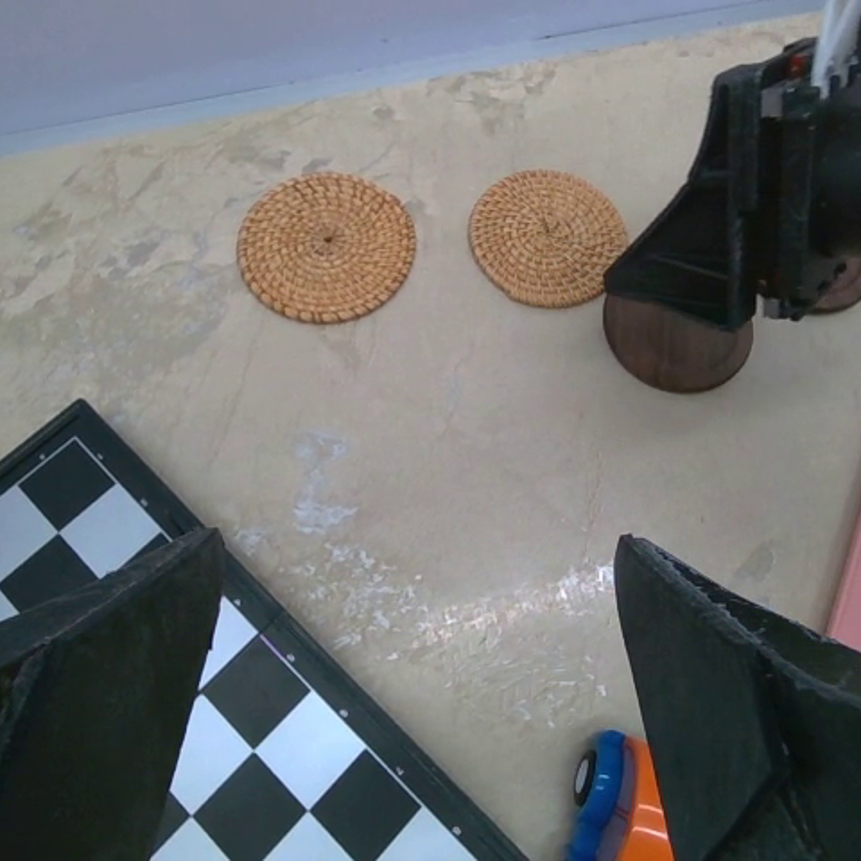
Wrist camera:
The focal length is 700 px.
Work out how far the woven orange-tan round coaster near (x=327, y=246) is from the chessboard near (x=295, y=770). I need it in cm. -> Approximately 28.7 centimeters.
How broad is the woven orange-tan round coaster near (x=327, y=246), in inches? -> I'd put it at 4.2 inches.
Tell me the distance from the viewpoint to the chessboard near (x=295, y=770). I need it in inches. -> That's 12.1 inches.
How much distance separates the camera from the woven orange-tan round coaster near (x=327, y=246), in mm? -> The camera is 423 millimeters from the woven orange-tan round coaster near (x=327, y=246).
